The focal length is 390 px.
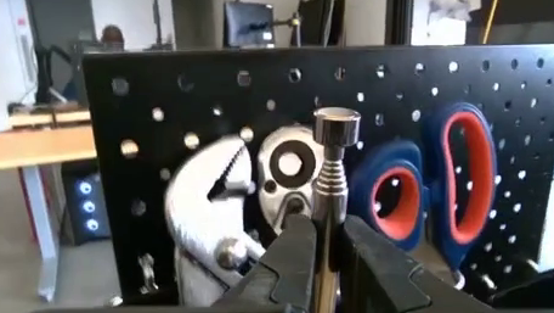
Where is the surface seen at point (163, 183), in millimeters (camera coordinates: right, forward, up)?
(-49, 172, -12)

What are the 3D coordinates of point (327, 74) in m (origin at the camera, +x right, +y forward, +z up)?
(0.025, 0.192, 0.039)

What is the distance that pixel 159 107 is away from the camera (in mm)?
165

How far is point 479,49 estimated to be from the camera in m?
0.228

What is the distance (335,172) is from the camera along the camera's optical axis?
98mm

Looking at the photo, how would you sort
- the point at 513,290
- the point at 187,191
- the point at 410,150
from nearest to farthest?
the point at 187,191
the point at 410,150
the point at 513,290

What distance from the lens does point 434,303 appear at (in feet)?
0.196

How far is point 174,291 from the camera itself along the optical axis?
0.570ft

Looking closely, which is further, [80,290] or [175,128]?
[80,290]

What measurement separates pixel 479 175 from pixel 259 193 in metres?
0.120

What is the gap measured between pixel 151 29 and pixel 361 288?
4.424 meters

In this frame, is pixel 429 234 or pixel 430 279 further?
pixel 429 234

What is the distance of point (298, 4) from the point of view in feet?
16.931

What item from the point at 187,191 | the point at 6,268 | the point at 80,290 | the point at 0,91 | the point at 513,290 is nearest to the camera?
the point at 187,191

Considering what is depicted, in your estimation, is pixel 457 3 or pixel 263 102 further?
pixel 457 3

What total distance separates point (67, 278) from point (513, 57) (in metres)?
1.799

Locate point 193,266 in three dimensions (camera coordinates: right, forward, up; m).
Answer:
(-0.034, 0.161, -0.045)

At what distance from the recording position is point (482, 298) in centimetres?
27.5

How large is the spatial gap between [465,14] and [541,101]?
13.088 ft

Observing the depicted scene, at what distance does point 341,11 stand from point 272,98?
577.3 cm

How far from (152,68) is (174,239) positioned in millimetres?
70

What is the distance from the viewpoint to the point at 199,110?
0.172 meters

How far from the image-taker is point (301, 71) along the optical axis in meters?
0.186
